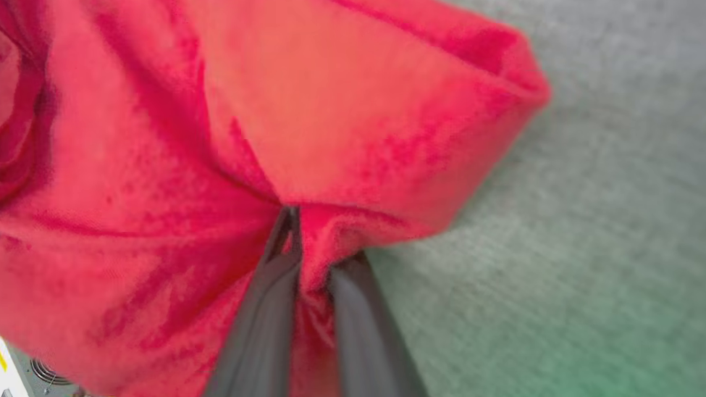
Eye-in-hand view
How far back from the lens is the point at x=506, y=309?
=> Approx. 7.9 centimeters
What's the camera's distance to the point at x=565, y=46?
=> Approx. 7.1 centimeters
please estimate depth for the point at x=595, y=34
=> Approx. 6.9 centimeters
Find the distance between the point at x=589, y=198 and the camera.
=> Approx. 7.1 centimeters
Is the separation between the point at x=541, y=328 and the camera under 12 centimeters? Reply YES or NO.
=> YES
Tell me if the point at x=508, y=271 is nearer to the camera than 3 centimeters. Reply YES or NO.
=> NO
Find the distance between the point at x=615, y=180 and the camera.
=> Approx. 6.9 centimeters
